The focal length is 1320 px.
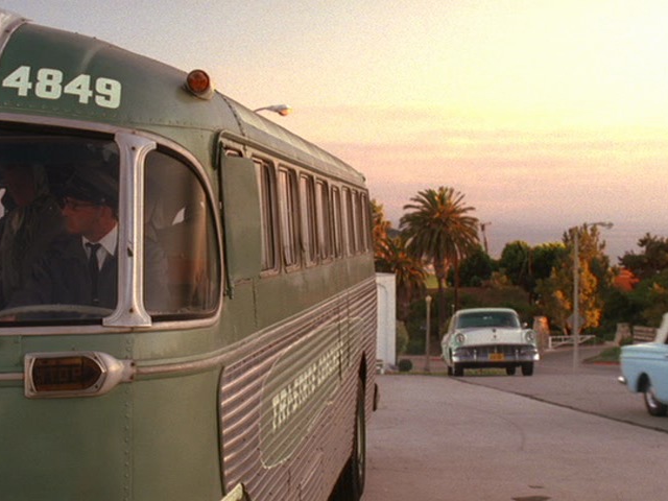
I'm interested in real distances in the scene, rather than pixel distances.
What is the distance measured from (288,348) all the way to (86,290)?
2.55 metres

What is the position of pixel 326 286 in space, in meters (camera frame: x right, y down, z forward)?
(-0.05, 0.25, 9.12)

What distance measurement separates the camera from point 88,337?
179 inches

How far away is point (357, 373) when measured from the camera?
1159cm

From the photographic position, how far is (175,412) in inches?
189

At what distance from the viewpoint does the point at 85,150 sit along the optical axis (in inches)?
190

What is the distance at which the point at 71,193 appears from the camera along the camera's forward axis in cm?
482

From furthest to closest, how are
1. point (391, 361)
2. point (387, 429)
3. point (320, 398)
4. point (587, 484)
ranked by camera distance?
1. point (391, 361)
2. point (387, 429)
3. point (587, 484)
4. point (320, 398)

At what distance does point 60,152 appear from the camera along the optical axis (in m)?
4.81

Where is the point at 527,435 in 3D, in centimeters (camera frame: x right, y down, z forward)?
(242, 231, 1651)

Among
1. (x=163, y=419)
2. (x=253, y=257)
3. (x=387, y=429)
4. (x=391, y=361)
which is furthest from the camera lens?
(x=391, y=361)

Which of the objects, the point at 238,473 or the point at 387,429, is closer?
the point at 238,473

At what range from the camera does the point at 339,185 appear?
10.9 meters

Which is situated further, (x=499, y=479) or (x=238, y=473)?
(x=499, y=479)

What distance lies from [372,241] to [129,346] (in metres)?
10.2

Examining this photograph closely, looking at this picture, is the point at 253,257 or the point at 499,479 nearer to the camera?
the point at 253,257

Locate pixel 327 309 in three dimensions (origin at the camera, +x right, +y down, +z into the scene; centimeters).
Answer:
(-5, 41, 921)

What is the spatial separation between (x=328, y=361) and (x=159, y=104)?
431 centimetres

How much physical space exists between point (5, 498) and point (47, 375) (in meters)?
0.43

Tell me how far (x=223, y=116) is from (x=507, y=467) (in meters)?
8.46

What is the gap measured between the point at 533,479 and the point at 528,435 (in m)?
4.04

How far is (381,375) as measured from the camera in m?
34.6

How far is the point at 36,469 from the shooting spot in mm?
4432
